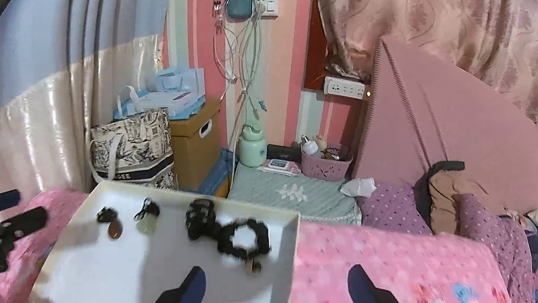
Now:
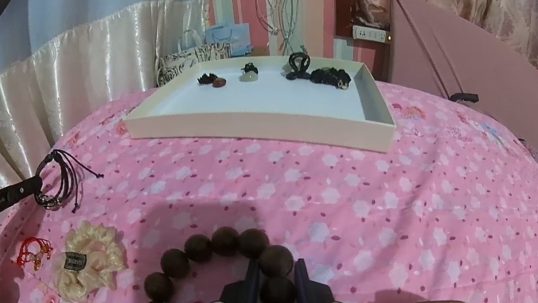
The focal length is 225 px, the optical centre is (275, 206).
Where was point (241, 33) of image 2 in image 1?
[193, 82]
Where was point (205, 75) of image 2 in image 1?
[104, 210]
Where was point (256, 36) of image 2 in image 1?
[212, 84]
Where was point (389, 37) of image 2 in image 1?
[368, 93]
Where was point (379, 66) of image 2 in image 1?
[352, 129]
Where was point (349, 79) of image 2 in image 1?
[267, 248]
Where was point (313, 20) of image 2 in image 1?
[278, 67]
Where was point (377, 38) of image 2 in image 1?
[353, 94]
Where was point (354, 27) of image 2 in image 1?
[326, 79]
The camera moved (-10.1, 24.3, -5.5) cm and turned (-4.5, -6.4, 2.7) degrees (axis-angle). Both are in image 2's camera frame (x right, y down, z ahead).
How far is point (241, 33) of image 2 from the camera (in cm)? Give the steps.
Match in image 1: (193, 82)
Lens distortion: too large to triangulate
Estimated depth ~ 75.0 cm
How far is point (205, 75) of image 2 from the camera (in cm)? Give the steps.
Match in image 1: (104, 210)
Lens distortion: too large to triangulate
Estimated depth ~ 35.2 cm
